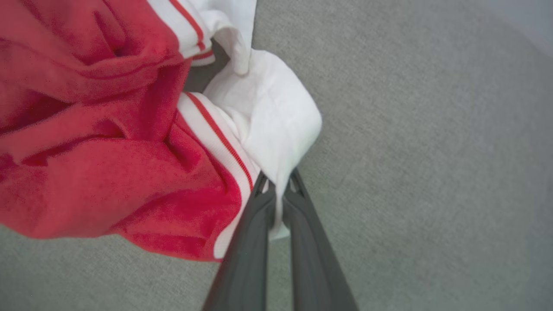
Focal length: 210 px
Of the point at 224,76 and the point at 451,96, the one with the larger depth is the point at 451,96.
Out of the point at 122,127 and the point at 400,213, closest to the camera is the point at 122,127.
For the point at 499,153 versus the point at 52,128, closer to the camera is the point at 52,128.
